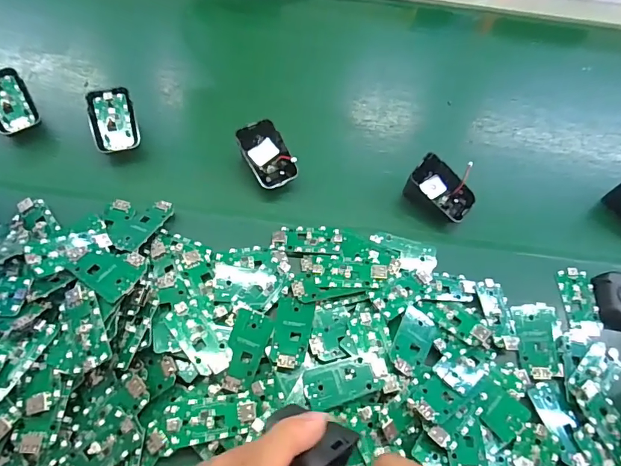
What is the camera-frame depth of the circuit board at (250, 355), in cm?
34.6
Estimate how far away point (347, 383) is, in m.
0.33
